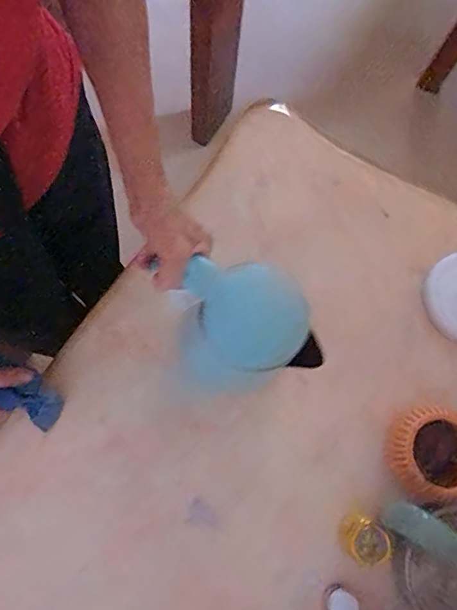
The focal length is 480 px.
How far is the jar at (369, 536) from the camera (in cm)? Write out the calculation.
Edges: (339, 540), (391, 540)
True size: about 6.2 cm
Size in pixels = 391 - 339 = 52 px
Distance from the camera = focal length * true size / size in pixels = 480 * 6.2 / 52 = 57.2 cm
